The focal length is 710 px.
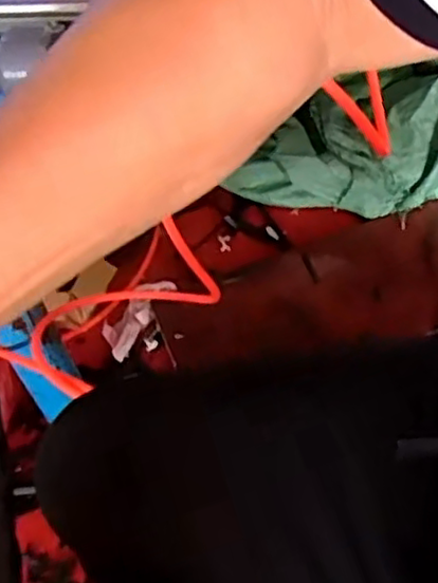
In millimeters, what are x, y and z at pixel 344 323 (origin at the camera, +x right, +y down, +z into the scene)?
(173, 42, 971)

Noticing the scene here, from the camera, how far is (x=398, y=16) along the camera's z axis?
0.24m

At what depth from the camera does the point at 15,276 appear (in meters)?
0.21

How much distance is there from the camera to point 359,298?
99.5cm

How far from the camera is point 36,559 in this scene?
2.723 feet

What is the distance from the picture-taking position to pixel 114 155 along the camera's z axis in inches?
8.61

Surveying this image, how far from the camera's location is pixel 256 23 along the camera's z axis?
229 mm

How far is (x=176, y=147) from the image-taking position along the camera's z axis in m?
0.23

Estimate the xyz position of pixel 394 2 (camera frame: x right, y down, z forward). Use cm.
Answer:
(6.0, -10.0, 23.3)

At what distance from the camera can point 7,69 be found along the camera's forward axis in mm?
503

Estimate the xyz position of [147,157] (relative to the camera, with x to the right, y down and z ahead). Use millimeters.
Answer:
(-22, -43, 224)

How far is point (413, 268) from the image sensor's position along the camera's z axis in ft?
3.35
